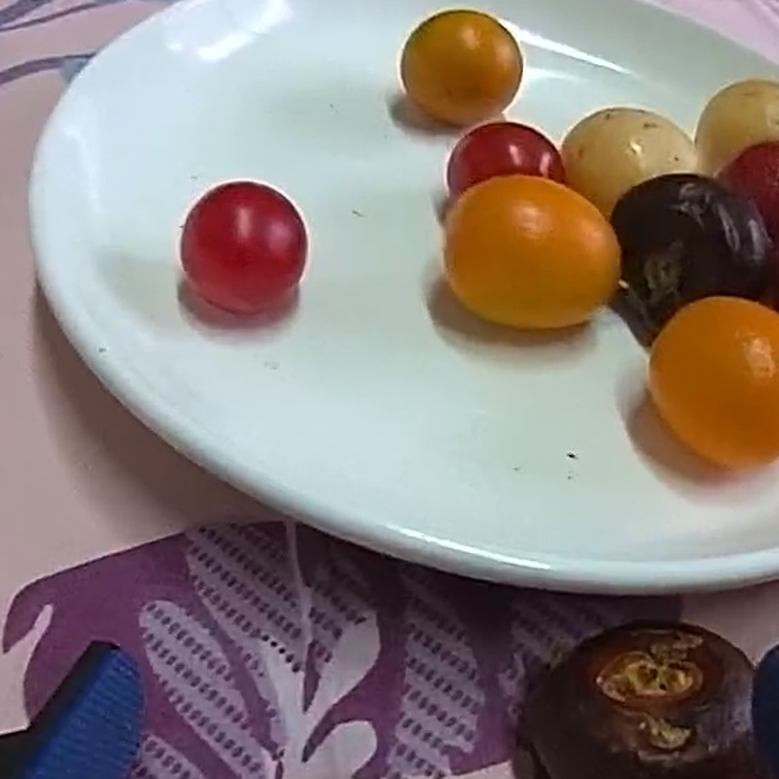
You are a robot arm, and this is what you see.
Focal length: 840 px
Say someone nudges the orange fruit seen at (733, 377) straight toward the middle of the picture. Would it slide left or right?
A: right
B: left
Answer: B
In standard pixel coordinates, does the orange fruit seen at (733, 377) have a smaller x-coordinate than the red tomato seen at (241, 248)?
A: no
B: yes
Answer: A
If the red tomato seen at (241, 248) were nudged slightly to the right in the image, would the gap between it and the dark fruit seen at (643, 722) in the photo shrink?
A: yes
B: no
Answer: A
